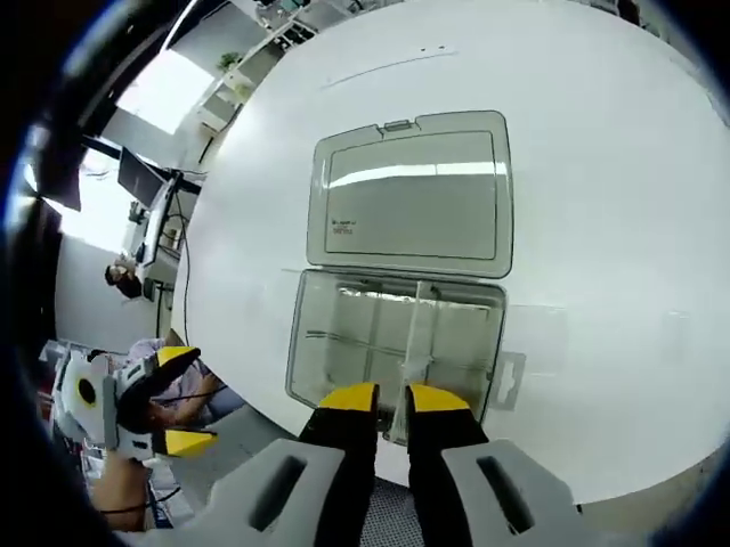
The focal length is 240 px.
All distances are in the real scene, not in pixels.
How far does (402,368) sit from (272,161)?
400mm

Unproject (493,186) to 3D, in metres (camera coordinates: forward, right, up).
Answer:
(0.141, 0.073, 0.061)

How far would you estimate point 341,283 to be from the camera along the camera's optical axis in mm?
235

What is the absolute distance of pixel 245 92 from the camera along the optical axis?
7.725ft

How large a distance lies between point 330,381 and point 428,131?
0.24m

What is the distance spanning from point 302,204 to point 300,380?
21.5 cm

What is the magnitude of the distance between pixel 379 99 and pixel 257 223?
267 millimetres

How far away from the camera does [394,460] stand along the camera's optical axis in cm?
17.6

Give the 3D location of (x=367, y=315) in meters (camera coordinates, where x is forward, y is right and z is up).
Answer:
(0.218, -0.015, -0.035)

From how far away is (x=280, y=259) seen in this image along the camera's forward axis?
291 millimetres

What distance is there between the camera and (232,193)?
1.373ft

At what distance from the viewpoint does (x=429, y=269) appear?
0.17 meters

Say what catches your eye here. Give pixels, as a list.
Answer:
- clear grey plastic box (343, 342)
- clear divider (420, 336)

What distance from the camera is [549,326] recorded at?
0.15 meters

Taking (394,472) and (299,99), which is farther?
(299,99)

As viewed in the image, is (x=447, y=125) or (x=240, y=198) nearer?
(x=447, y=125)

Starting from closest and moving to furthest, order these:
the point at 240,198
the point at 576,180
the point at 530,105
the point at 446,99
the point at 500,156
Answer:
1. the point at 500,156
2. the point at 576,180
3. the point at 530,105
4. the point at 446,99
5. the point at 240,198

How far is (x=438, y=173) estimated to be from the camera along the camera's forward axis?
158 mm
